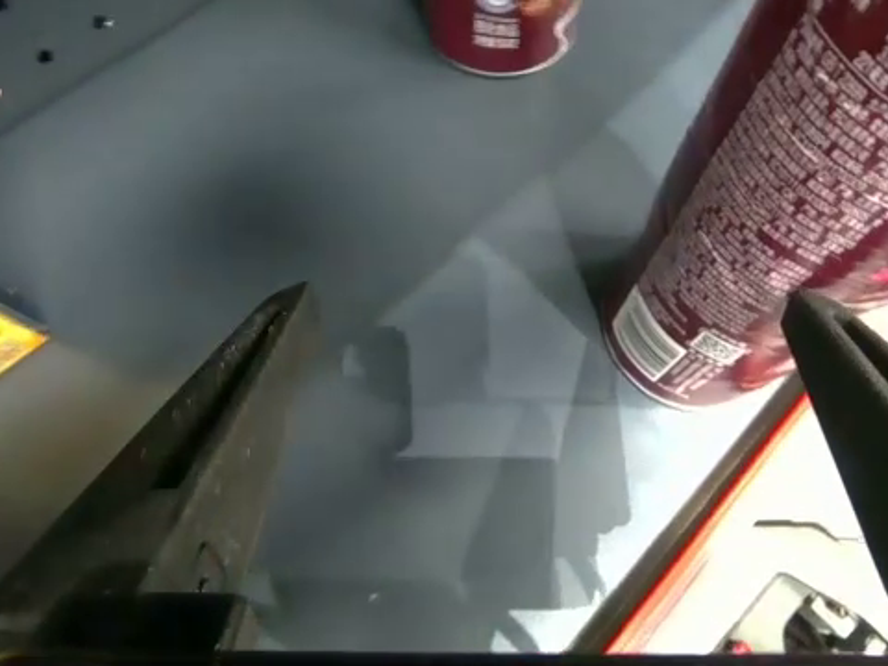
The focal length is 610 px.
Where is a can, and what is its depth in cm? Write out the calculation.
Position in the image: (500, 37)
Edge pixels: (431, 38), (574, 38)
Apparent span = 574 - 431 = 143 px
True span ≈ 6.0 cm
Depth = focal length * true span / apparent span = 610 * 6.0 / 143 = 25.6 cm
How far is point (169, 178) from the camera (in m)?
0.22
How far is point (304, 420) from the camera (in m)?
0.21
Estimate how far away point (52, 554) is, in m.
0.07
